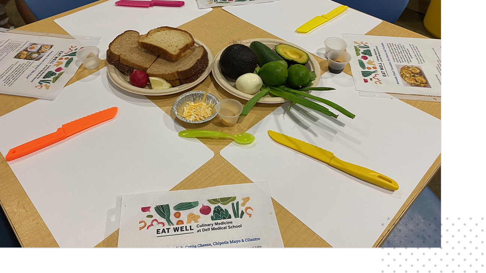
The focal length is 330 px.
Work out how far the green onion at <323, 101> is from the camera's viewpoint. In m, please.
0.687 m
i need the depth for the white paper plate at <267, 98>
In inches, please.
28.3 in
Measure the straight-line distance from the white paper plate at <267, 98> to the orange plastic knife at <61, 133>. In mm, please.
417 mm
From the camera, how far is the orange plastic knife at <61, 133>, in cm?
64.8 cm
